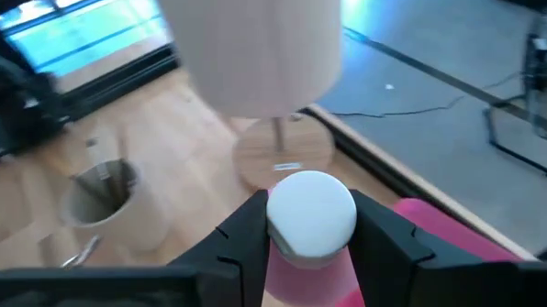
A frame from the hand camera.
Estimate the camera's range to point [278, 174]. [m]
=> 0.388 m
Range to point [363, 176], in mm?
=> 406 mm
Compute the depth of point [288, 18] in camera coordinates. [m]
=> 0.194 m
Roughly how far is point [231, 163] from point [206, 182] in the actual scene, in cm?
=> 4.7 cm
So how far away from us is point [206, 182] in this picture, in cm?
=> 43.8 cm
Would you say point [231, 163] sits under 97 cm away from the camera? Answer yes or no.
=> yes
